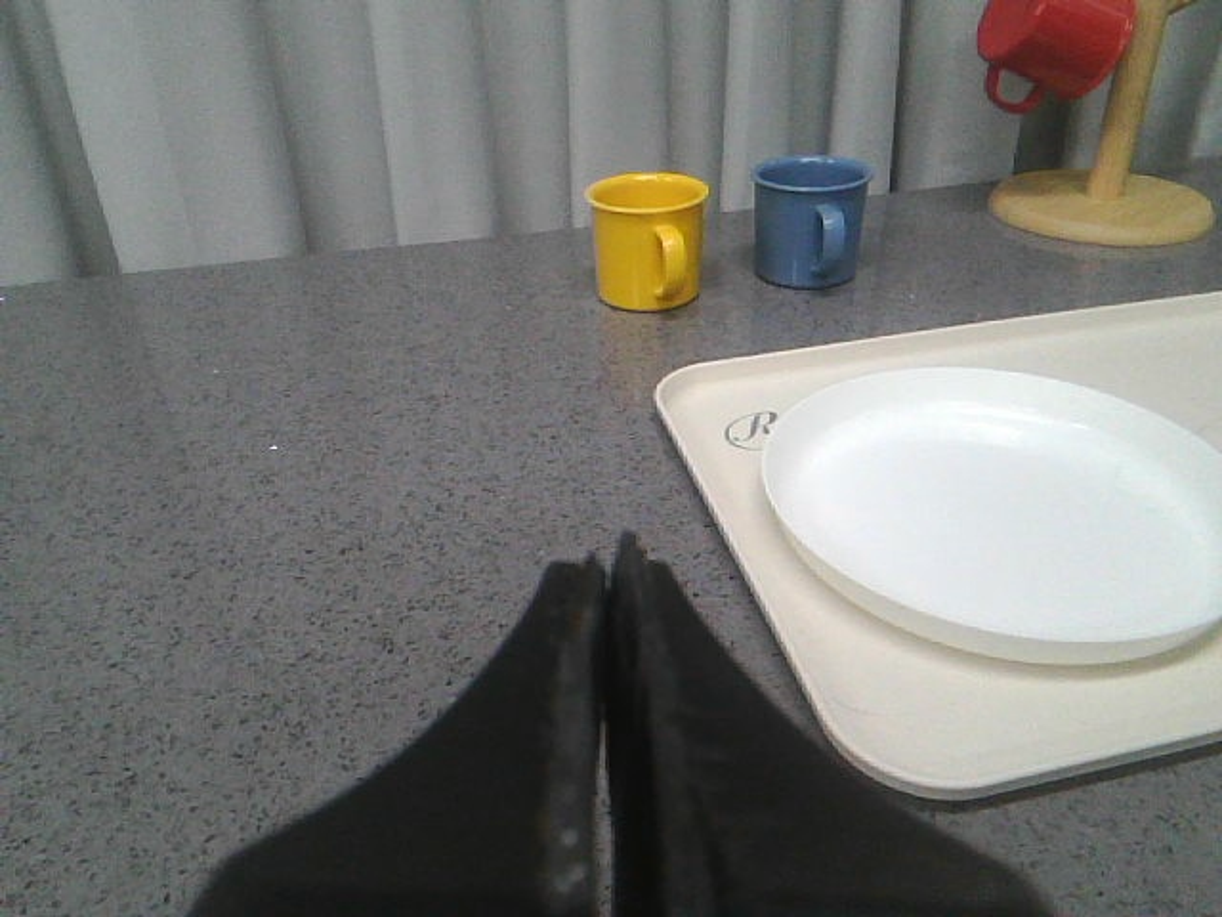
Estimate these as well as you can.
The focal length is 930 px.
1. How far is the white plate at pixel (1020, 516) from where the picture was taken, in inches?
About 15.1 in
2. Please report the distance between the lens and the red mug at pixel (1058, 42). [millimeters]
About 617 mm
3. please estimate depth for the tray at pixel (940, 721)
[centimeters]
About 29.8 cm
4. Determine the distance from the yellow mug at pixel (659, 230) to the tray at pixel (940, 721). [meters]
About 0.338 m
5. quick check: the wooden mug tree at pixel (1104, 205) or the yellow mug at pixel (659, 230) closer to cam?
The yellow mug
